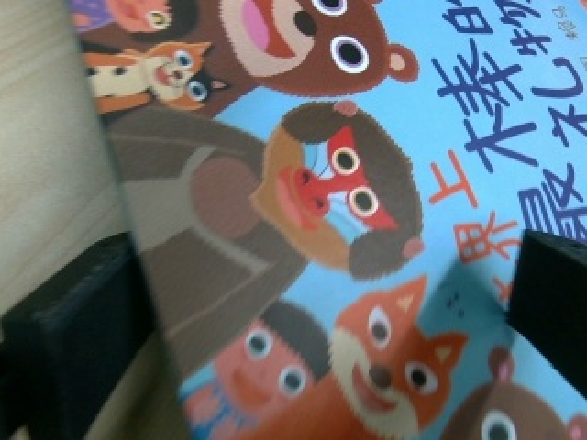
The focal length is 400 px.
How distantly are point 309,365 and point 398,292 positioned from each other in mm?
27

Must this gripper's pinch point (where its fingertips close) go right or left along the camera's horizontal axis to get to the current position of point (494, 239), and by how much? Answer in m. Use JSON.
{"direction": "right", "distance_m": 0.041}

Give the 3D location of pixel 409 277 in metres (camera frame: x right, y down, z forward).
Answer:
(0.028, 0.014, 0.094)

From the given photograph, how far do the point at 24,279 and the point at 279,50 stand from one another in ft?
0.285

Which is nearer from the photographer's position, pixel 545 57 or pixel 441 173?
pixel 441 173

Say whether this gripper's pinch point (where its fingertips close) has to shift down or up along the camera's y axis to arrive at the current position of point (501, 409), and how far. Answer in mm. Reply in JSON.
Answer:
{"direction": "down", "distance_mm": 36}

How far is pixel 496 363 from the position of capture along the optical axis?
92 millimetres

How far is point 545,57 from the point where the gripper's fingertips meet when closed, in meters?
0.106

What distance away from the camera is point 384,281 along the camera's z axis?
0.303 ft

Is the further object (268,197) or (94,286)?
(268,197)

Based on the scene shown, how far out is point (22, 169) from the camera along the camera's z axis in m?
0.107

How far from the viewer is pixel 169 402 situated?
103 millimetres

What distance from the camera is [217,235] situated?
0.281 ft

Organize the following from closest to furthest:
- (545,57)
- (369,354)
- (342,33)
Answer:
(369,354) < (342,33) < (545,57)

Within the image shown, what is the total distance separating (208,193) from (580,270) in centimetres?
7.6

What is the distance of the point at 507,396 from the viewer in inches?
3.55

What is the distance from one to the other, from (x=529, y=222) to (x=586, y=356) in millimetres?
42

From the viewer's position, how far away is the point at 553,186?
11.7cm

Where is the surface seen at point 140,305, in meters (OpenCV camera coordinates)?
(-0.032, 0.018, 0.083)

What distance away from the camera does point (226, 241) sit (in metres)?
0.086

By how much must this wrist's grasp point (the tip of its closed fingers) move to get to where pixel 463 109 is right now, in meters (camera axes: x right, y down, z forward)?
(0.039, -0.040, 0.001)

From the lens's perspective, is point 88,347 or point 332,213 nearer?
point 88,347

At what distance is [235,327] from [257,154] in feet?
0.127

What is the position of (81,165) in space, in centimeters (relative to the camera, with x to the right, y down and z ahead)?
(-6.0, -1.5, 11.2)

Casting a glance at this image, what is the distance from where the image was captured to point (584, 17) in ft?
0.513

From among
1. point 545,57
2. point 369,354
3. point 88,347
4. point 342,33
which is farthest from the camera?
point 545,57

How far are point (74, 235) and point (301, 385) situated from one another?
72 millimetres
